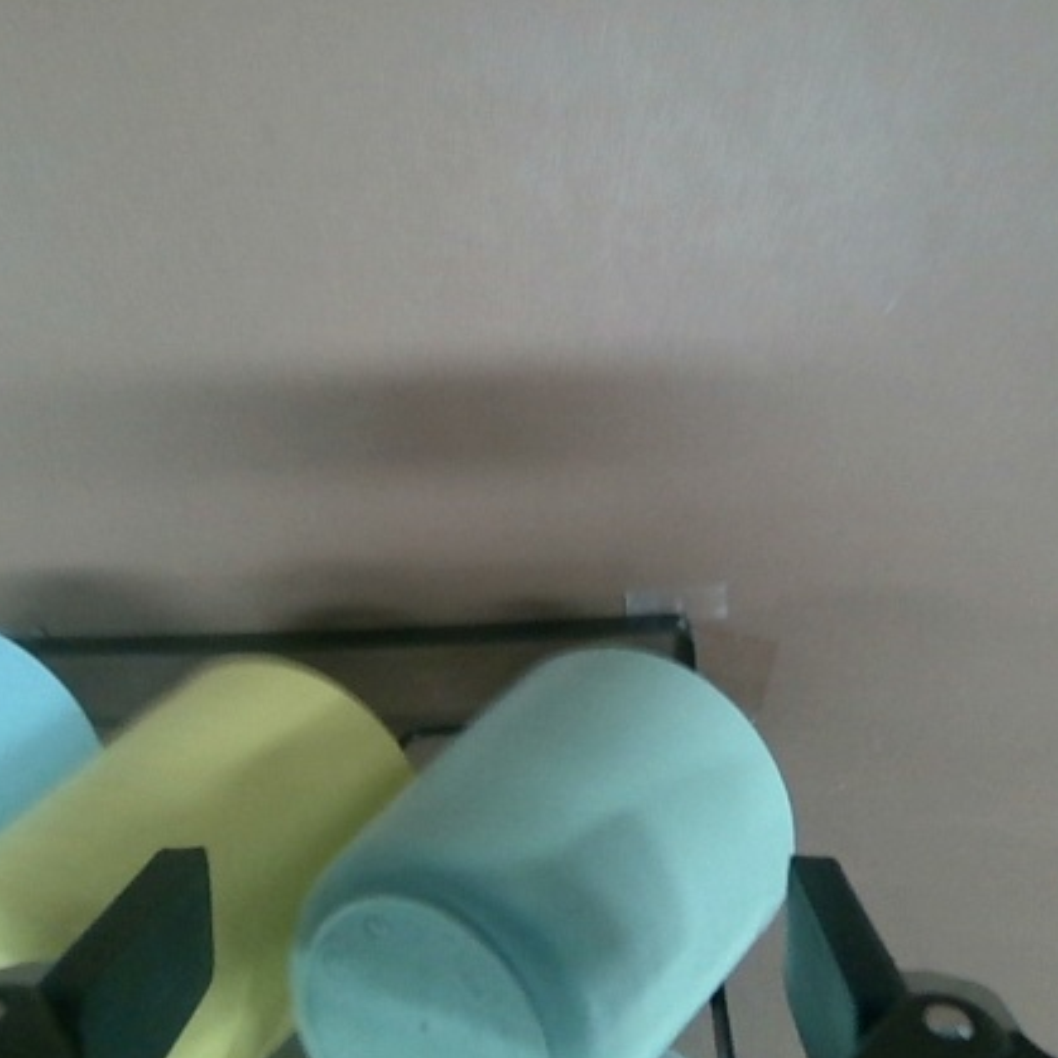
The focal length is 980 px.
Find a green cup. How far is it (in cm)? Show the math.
Position in the image: (544, 882)
Edge pixels: (410, 783), (671, 1044)
Apparent span = sqrt((671 - 410)^2 + (1044 - 783)^2) = 369 px
True span: about 6.3 cm
Depth = focal length * true span / apparent span = 980 * 6.3 / 369 = 16.7 cm
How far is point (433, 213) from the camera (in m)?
0.273
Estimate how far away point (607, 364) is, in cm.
28.1
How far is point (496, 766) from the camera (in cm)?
17.8
